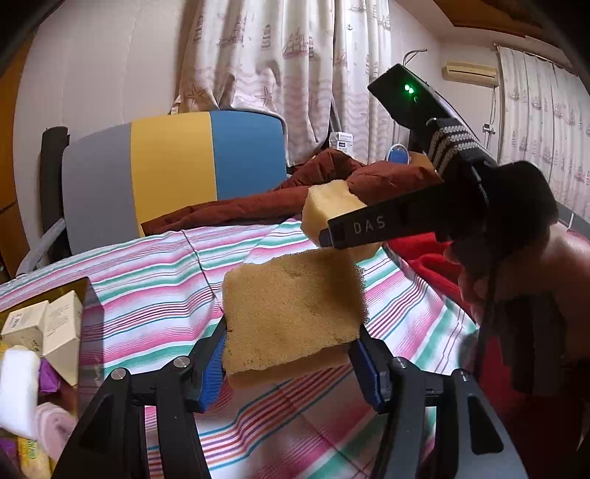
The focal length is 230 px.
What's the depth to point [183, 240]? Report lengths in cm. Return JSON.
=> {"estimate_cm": 41.5}
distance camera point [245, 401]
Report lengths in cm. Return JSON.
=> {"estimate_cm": 15.9}
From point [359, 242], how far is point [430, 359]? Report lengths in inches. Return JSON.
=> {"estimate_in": 7.1}
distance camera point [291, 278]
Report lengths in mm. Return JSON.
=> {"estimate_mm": 114}
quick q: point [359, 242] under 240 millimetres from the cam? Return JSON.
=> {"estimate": true}
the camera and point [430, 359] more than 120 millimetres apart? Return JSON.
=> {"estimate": true}
